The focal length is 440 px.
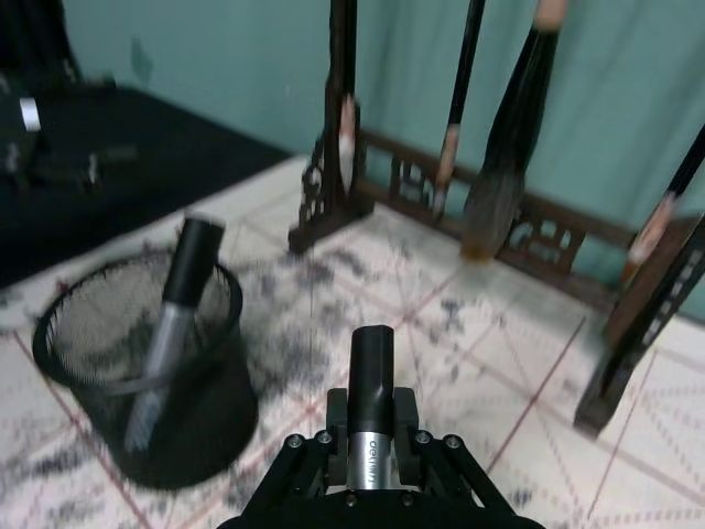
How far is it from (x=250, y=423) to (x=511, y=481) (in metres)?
0.151

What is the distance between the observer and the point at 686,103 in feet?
0.923

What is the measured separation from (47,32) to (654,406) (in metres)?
1.019

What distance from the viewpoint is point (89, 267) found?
36.9 centimetres

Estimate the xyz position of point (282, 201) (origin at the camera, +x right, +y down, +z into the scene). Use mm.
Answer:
(-70, -66, 453)

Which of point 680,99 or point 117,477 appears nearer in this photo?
point 117,477

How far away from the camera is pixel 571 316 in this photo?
33.3 cm

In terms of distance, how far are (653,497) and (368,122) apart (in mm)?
384

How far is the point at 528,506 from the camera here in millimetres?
226

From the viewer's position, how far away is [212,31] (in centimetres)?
54.6

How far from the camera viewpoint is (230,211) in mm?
440

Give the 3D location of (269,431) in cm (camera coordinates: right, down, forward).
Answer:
(-4.8, 9.9, 25.7)

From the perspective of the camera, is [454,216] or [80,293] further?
[454,216]

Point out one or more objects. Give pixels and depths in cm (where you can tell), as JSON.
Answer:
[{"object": "marker", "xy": [371, 380], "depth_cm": 16.2}, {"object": "black mesh pen holder", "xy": [144, 380]}]

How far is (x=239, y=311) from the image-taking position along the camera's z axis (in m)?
0.201

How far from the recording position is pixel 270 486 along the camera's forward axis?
0.410 feet

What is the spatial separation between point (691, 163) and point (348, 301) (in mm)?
227

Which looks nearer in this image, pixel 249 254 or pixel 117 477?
pixel 117 477
